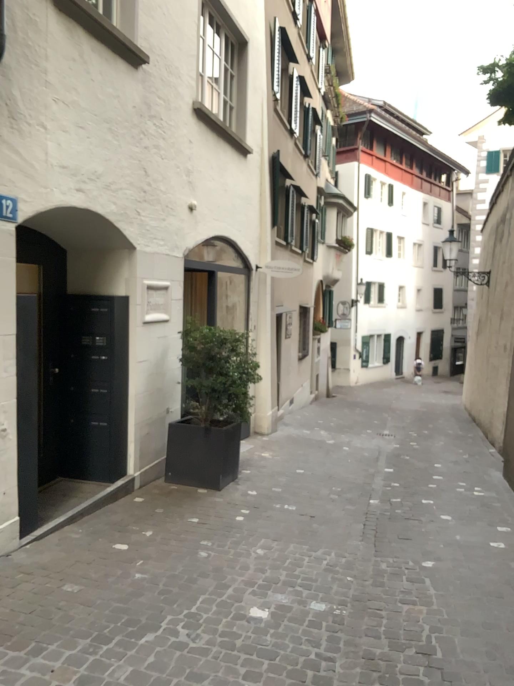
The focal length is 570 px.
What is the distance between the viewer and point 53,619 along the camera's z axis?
2.92 metres

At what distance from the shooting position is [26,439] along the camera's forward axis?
12.9 feet

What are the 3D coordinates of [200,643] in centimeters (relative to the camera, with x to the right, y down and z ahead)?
(-28, 149, 282)

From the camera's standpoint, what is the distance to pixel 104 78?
463 centimetres

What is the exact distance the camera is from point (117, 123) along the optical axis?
4855 mm

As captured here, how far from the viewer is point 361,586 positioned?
3570 millimetres

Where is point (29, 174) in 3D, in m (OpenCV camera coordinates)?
(-1.51, -1.10, 3.78)

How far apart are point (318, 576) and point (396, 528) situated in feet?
3.91

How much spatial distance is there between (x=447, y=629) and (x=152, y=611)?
5.22ft

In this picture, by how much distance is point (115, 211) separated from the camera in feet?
16.0

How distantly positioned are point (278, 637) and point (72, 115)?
373cm

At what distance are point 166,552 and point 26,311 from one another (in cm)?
190

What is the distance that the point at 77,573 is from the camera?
3.47 meters

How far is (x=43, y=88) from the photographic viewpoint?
3.87 meters

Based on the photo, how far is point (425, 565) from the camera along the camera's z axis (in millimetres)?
3922

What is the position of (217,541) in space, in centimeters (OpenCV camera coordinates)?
(-30, 146, 418)
